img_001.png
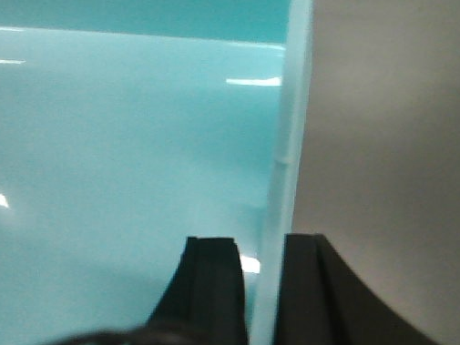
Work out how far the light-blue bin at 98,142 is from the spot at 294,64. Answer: About 5.2 inches
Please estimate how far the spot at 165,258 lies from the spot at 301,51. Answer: About 5.4 inches
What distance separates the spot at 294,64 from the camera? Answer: About 4.3 inches
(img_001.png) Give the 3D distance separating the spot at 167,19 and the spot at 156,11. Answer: About 0.2 inches
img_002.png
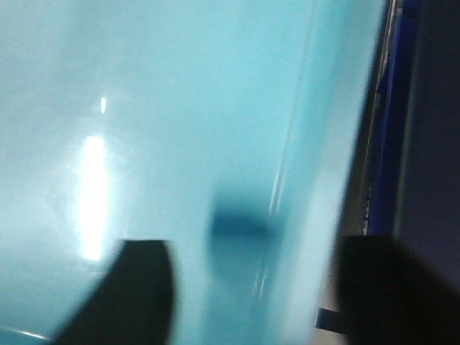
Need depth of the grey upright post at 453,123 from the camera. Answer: About 8.0 inches
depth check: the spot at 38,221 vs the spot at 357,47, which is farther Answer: The spot at 38,221
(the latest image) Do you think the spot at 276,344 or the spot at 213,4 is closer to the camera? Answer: The spot at 276,344
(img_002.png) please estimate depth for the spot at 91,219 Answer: About 8.4 inches
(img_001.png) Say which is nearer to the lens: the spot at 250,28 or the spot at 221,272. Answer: The spot at 221,272
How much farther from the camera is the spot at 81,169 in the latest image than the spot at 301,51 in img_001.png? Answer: 4.2 inches
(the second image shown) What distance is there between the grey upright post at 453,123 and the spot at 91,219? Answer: About 6.7 inches
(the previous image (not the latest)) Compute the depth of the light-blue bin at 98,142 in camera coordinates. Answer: About 8.4 inches
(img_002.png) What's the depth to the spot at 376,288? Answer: About 3.5 inches
